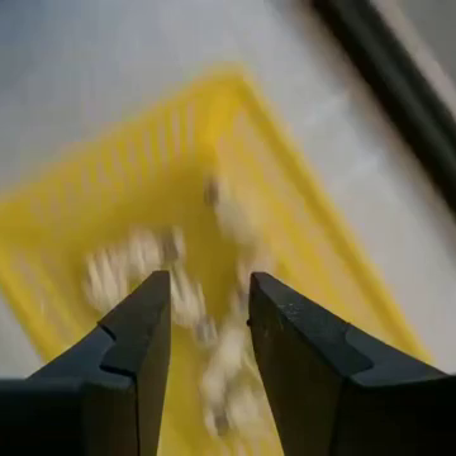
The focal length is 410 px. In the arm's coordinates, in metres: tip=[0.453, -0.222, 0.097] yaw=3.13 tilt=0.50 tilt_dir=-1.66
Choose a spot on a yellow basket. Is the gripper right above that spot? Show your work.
Yellow basket: at (127, 184)
Going straight down, the gripper lands at: (196, 292)
Offset right in the picture ≈ -0.033 m
Offset up in the picture ≈ 0.048 m
Picture right, in the arm's axes = (cos(yaw), sin(yaw)) = (cos(3.13), sin(3.13)) = (-1.000, 0.012)
Picture up, in the arm's axes = (-sin(yaw), cos(yaw)) = (-0.012, -1.000)
Move = offset right * picture right + offset up * picture up = -0.033 * (-1.000, 0.012) + 0.048 * (-0.012, -1.000) = (0.032, -0.048) m
New position = tip + move = (0.453, -0.222) + (0.032, -0.048) = (0.485, -0.270) m
Distance to move = sqrt(0.032^2 + (-0.048)^2) = 0.058 m
Lined up (within 0.02 m)? 0.058 >= 0.02, so no
